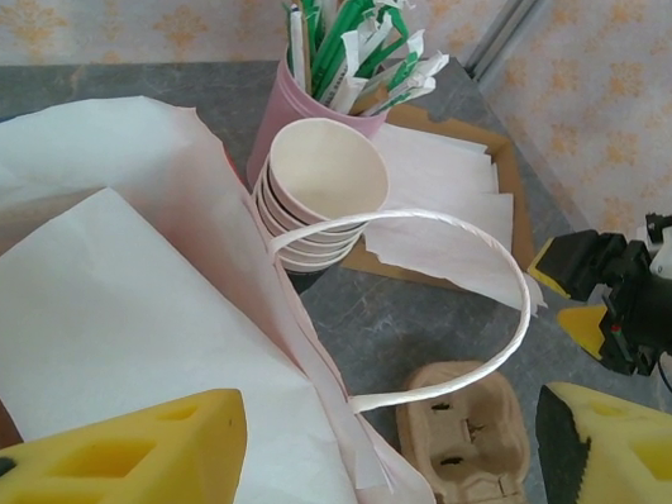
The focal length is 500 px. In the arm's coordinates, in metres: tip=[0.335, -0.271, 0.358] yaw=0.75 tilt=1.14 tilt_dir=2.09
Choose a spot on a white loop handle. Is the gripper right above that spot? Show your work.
White loop handle: at (361, 403)
Where the gripper would land: (242, 500)
Offset right in the picture: about 0.025 m
Offset up in the picture: about 0.024 m
Picture right, in the arm's axes = (cos(yaw), sin(yaw)) = (cos(0.75), sin(0.75)) = (0.732, 0.682)
Picture up, in the arm's axes = (-sin(yaw), cos(yaw)) = (-0.682, 0.732)
Move = offset right * picture right + offset up * picture up = 0.025 * (0.732, 0.682) + 0.024 * (-0.682, 0.732) = (0.002, 0.035) m
Target = tip + move = (0.335, -0.271) + (0.002, 0.035) = (0.337, -0.236) m
Length of the move = sqrt(0.002^2 + 0.035^2) = 0.035 m
Lined up (within 0.02 m)? 0.035 >= 0.02, so no
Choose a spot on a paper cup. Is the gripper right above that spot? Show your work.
Paper cup: at (328, 174)
Where the gripper would land: (242, 500)
Offset right in the picture: about 0.043 m
Offset up in the picture: about 0.238 m
Picture right, in the arm's axes = (cos(yaw), sin(yaw)) = (cos(0.75), sin(0.75)) = (0.732, 0.682)
Picture up, in the arm's axes = (-sin(yaw), cos(yaw)) = (-0.682, 0.732)
Move = offset right * picture right + offset up * picture up = 0.043 * (0.732, 0.682) + 0.238 * (-0.682, 0.732) = (-0.131, 0.204) m
Target = tip + move = (0.335, -0.271) + (-0.131, 0.204) = (0.204, -0.067) m
Length of the move = sqrt((-0.131)^2 + 0.204^2) = 0.242 m
Lined up (within 0.02 m)? 0.242 >= 0.02, so no
